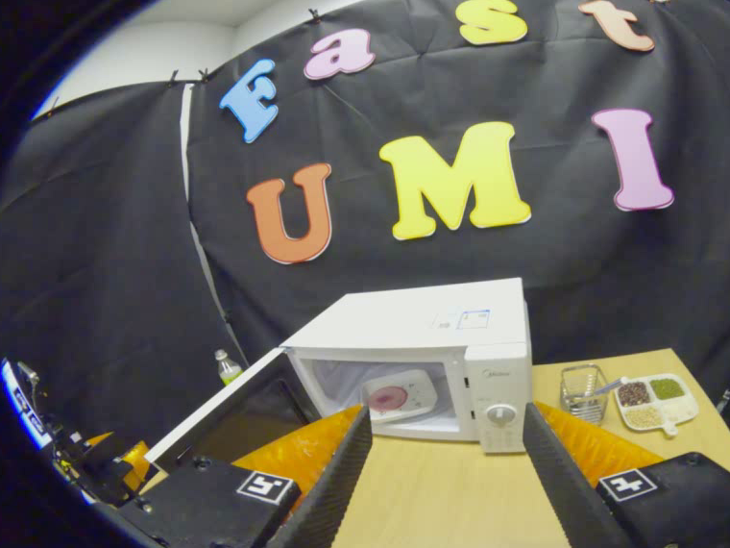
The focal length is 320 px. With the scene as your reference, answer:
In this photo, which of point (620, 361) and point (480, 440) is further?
point (620, 361)

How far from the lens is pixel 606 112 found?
1.615ft

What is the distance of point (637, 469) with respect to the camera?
4.6 cm

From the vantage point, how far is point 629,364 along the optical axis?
0.470m

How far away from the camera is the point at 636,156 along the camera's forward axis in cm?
48.3

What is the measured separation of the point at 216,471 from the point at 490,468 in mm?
470

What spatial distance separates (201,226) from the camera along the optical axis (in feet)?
3.658

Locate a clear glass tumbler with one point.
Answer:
[584,391]

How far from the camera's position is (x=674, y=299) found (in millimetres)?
500

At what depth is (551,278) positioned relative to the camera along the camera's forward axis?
0.671m

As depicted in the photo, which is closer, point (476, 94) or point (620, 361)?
point (620, 361)

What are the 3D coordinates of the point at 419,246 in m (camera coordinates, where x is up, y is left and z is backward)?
(0.083, -0.143, -0.808)

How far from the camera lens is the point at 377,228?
84.0 cm

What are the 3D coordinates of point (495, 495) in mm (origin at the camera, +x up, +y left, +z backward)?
(-369, -165, -308)

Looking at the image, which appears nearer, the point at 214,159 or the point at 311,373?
the point at 311,373

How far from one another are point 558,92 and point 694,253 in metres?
0.613

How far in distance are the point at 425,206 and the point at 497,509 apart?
30.48 inches

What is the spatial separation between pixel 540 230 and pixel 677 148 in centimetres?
49.7
